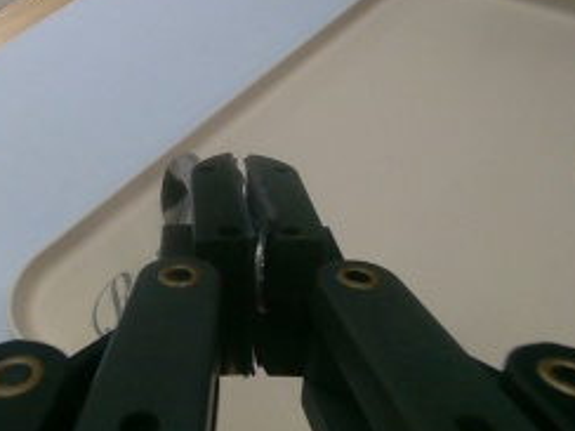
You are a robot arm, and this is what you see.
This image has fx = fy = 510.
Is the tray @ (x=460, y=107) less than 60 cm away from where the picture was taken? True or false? True.
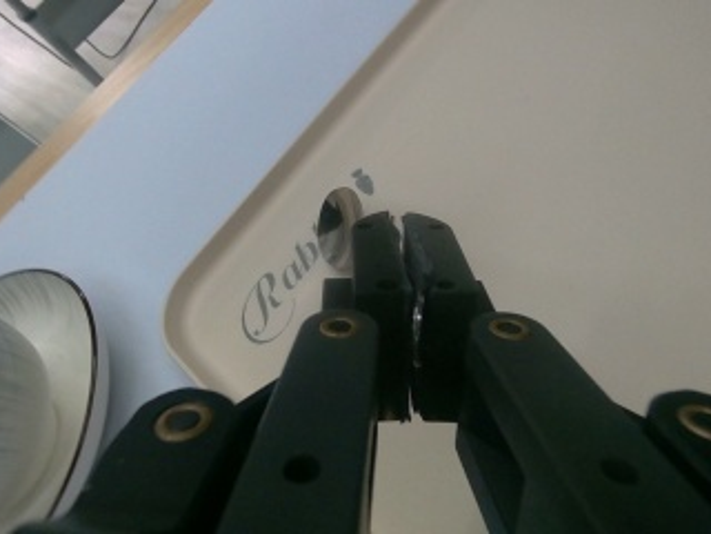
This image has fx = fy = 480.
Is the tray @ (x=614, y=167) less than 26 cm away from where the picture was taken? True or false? True.
